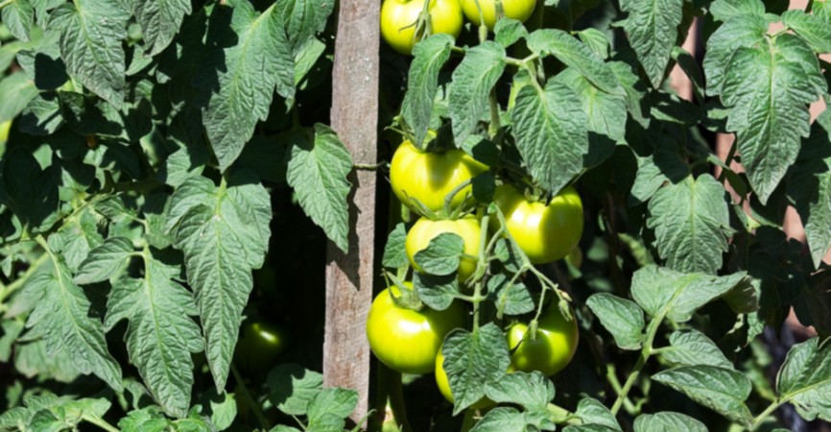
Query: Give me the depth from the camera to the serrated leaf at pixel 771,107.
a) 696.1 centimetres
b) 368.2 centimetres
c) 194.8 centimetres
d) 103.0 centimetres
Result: d
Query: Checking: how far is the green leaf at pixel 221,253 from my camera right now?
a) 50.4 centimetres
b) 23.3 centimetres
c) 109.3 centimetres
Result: c
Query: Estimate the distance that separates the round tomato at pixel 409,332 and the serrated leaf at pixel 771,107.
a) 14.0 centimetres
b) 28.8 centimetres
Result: b
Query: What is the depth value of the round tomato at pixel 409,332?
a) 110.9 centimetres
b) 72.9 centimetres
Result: a
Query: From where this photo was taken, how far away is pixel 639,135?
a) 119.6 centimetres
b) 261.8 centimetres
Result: a
